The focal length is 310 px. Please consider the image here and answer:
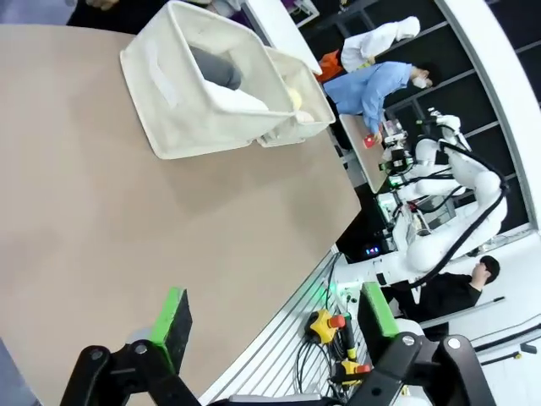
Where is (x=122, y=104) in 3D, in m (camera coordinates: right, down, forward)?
(-0.226, -0.158, 0.414)

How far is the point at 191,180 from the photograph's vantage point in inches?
19.16

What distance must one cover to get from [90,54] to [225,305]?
45.2 cm

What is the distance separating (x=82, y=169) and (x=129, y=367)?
1.072 ft

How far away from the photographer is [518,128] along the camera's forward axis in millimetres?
2876

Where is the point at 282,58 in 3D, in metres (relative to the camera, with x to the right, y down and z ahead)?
(0.036, -0.419, 0.796)

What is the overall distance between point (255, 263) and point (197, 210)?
0.484 feet

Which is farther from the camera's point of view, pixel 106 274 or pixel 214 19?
pixel 214 19

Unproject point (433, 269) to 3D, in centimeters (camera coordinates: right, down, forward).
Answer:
(51.9, 19.6, 86.9)

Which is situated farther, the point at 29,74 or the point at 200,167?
the point at 200,167

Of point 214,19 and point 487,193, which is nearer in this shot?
point 214,19

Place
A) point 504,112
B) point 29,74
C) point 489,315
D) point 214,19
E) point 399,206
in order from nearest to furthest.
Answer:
point 29,74, point 214,19, point 399,206, point 489,315, point 504,112

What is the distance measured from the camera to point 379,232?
2098 millimetres

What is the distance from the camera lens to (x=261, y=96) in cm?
63.1

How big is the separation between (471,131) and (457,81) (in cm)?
70.5

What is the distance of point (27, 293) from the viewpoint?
23.1 centimetres

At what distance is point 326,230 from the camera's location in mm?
838

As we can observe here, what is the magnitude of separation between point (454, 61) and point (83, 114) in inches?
172.68

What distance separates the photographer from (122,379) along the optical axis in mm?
84

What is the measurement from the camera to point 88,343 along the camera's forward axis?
0.27 meters

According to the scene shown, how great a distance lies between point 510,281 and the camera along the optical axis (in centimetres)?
256.1

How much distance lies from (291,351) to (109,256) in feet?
1.93

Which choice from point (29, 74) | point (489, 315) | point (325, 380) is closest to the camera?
point (29, 74)
